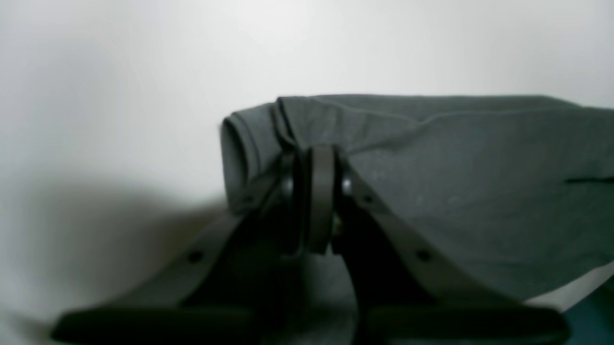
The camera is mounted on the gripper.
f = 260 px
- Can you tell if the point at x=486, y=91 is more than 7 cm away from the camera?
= yes
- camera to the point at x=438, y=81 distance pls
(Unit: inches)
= 6
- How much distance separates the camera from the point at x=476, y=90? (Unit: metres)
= 0.16
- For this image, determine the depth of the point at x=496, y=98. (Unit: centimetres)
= 16
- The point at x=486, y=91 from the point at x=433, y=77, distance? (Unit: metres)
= 0.04
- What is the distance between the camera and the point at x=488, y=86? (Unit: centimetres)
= 16
